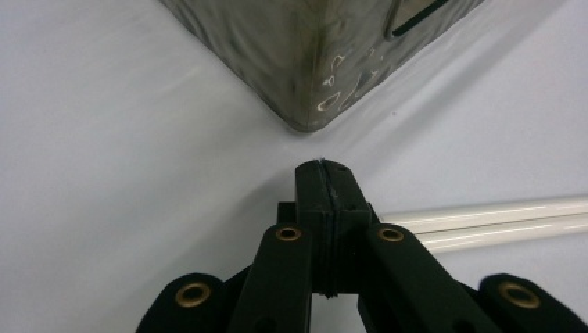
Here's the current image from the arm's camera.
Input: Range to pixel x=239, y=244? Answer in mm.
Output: 115 millimeters.
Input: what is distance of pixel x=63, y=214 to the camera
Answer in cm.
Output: 11.9 centimeters.
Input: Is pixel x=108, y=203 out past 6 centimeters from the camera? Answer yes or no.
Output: Yes.
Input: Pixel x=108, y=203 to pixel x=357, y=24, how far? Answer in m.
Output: 0.114 meters.
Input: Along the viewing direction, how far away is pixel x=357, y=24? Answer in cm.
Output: 8.6 centimeters.
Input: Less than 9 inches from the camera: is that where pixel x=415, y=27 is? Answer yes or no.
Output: Yes.
